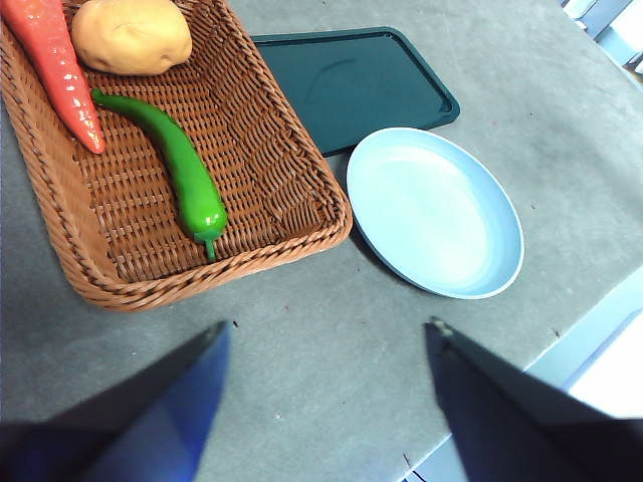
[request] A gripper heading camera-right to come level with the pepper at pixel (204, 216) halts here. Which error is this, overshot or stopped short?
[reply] overshot
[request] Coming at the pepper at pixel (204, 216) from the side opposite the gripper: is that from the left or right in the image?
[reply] left
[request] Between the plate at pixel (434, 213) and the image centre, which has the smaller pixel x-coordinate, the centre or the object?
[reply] the centre
